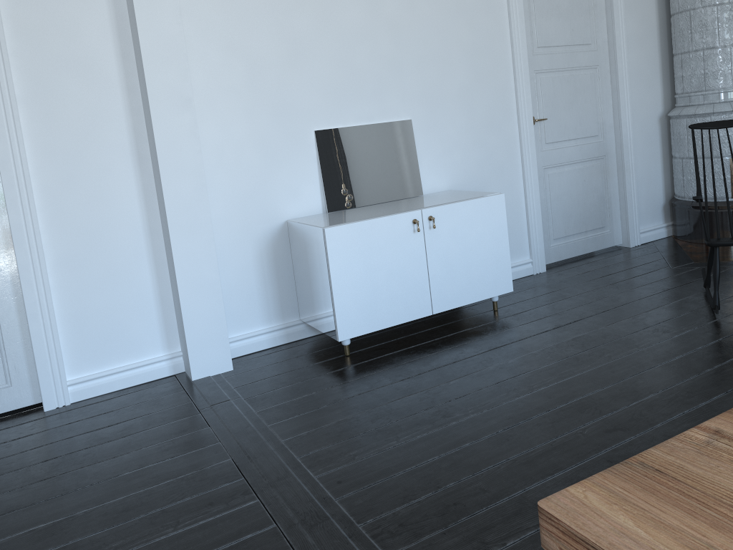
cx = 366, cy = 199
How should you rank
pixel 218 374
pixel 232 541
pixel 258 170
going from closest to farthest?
pixel 232 541, pixel 218 374, pixel 258 170

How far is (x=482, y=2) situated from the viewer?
4.36 metres

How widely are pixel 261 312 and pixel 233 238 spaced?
1.57 ft

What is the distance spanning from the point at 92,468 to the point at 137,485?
294 millimetres

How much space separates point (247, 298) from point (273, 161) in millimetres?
817

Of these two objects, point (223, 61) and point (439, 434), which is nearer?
point (439, 434)

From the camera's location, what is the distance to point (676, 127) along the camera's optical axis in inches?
200

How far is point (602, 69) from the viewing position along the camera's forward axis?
16.4ft

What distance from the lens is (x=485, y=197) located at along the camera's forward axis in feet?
12.3

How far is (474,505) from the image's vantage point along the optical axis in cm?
200

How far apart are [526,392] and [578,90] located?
9.49ft

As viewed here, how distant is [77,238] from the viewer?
3233mm

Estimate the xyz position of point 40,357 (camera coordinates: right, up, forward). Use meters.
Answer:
(-1.63, -0.79, 3.15)

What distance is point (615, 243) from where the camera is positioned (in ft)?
17.0

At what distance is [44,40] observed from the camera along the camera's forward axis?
3.12m

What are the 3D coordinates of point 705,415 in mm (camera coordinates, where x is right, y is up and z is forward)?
(1283, -814, 2385)

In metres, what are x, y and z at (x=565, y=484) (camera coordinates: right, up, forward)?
(0.65, -0.93, 2.06)

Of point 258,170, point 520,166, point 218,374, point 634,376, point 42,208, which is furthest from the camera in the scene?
point 520,166

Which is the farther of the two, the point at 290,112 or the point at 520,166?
the point at 520,166

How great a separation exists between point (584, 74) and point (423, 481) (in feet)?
12.1

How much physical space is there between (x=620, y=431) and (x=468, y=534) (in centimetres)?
81

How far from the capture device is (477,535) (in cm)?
186
